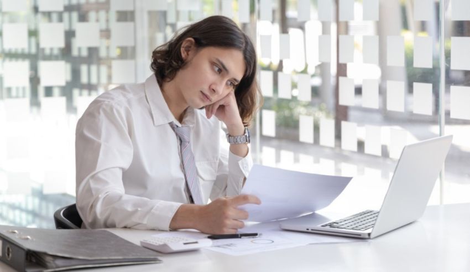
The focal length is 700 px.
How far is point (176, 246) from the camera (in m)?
1.701
